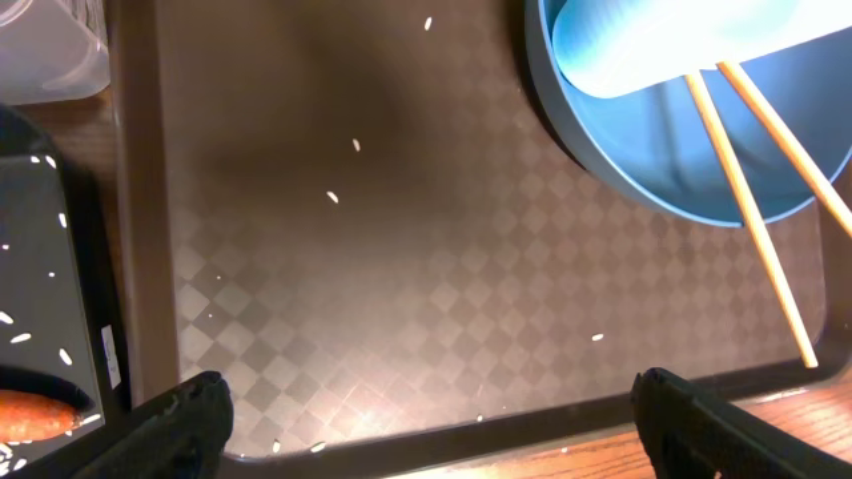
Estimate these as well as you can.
Prompt: To turn away from the light-blue bowl seen at (634,135), should the wrist camera pan left or right?
(a) left
(b) right
Response: (a) left

Prompt: In the camera's view, would moving the gripper a little to the left bring it sideways nearer to the carrot?
(a) yes
(b) no
Response: (a) yes

